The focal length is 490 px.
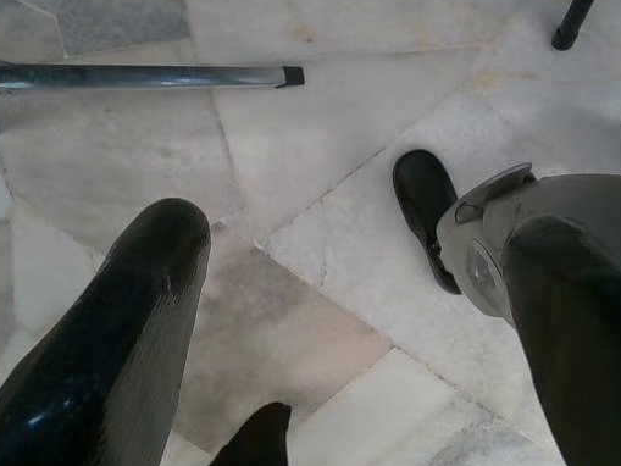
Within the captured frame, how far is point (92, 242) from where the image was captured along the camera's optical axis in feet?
1.96

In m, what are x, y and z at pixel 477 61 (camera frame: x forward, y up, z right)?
(0.541, 0.191, 0.187)

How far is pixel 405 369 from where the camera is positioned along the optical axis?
60.2cm

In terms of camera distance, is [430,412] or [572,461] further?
[430,412]

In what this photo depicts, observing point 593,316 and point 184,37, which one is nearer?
point 593,316

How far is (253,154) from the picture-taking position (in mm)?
580

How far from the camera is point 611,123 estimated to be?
532 mm

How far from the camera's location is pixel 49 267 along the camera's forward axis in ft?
1.97

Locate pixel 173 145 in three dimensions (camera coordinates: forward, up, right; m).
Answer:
(0.581, 0.103, -0.161)

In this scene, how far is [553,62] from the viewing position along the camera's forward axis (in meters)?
0.53

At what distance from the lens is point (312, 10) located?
54.8 centimetres

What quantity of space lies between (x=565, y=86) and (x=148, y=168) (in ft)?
1.59

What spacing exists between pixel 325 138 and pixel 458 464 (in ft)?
1.44

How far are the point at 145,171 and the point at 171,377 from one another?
54.2cm

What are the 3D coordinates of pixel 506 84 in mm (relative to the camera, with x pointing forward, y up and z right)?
(541, 166, 220)

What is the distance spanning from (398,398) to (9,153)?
557mm

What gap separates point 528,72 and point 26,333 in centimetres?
67.1

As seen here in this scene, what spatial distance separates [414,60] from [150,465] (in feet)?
1.79

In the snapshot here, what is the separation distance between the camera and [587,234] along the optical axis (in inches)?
3.45

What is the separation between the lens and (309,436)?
61.9 centimetres

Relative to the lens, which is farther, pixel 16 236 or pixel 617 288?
pixel 16 236
